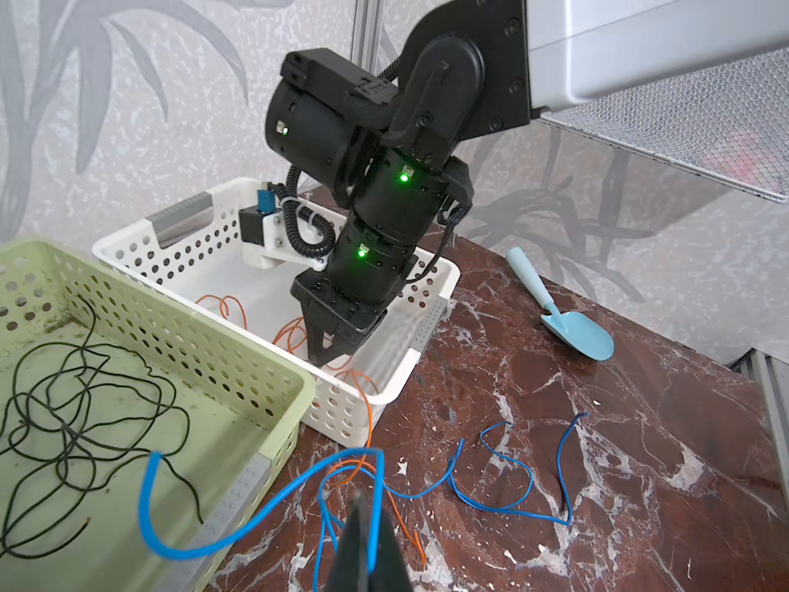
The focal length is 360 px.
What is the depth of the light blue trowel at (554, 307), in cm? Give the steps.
Physical span ≈ 18.1 cm
Opposite edges: (510, 265), (607, 358)
Apparent span = √((607 - 510)² + (358 - 265)²) = 134 px
Depth = focal length · physical span / apparent span = 360 · 18.1 / 134 = 48.6 cm
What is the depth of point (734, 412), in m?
0.431
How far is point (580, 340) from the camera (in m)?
0.464
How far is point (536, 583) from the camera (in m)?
0.268
